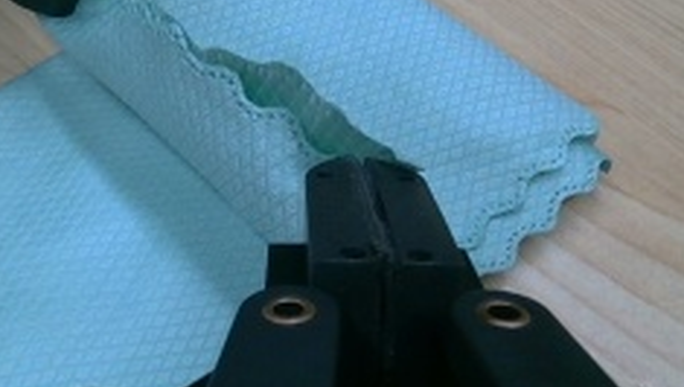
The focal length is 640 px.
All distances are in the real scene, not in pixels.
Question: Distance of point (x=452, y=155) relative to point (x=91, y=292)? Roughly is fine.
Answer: 3 inches

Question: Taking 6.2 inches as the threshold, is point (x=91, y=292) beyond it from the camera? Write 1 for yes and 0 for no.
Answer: 0

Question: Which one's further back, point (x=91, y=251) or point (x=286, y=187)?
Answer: Point (x=91, y=251)

